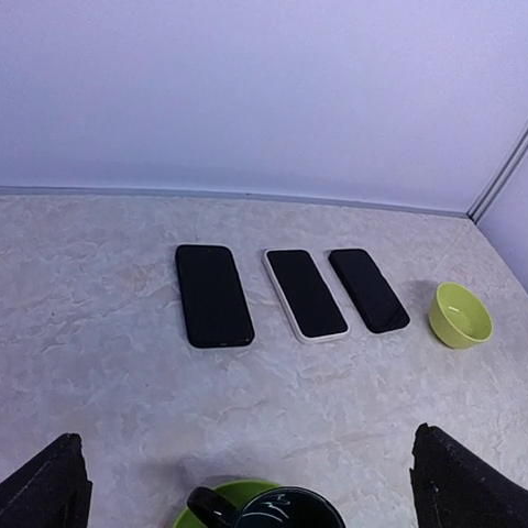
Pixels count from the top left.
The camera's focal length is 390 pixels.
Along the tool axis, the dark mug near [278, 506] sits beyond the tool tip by 8 centimeters.
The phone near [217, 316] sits 44 centimeters from the camera.
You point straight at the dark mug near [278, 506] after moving 2 centimeters to the right and 18 centimeters down.
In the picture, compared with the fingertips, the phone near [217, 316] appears higher.
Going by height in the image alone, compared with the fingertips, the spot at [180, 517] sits lower.
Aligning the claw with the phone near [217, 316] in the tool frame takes 3 centimeters to the left and 16 centimeters down.
